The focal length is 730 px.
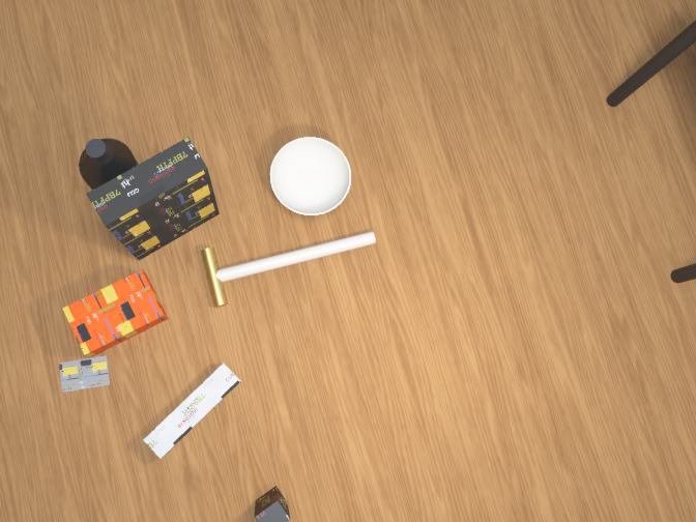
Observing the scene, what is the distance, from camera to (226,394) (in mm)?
1298

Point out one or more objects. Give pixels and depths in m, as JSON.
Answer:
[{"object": "bowl", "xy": [310, 176], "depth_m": 1.423}, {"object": "box", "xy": [157, 200], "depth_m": 1.107}]

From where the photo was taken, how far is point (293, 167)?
1.420 metres

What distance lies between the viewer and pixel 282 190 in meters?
1.398

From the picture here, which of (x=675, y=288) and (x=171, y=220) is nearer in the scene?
(x=171, y=220)

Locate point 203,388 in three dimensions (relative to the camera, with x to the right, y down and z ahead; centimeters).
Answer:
(-25.9, 23.0, 129.5)

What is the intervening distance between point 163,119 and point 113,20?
0.233m

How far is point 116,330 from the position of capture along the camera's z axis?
1.272 metres

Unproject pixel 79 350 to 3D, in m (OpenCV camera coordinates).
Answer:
(-0.495, 0.165, 1.319)

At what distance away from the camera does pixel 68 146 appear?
1.384 m

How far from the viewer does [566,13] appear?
155.1cm

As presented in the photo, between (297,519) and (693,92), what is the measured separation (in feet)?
3.851

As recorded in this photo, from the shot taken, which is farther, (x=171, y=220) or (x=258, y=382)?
(x=258, y=382)

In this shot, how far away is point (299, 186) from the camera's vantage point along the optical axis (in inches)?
55.77

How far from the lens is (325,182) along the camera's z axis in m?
1.424

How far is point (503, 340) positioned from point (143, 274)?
68.8cm

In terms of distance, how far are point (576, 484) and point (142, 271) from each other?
89.2 cm

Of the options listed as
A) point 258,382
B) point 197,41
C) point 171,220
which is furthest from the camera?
point 197,41
